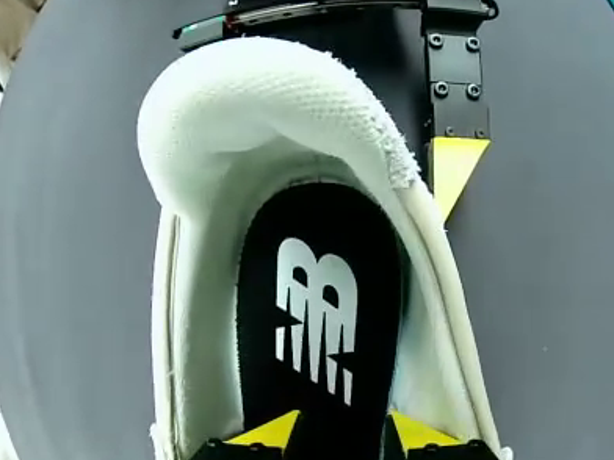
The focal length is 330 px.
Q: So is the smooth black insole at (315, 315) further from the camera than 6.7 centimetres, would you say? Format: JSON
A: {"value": true}
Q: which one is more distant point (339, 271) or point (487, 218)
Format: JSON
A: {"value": "point (487, 218)"}
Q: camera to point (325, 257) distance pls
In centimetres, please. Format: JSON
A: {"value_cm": 11.0}
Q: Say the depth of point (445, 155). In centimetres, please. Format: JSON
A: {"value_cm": 10.5}
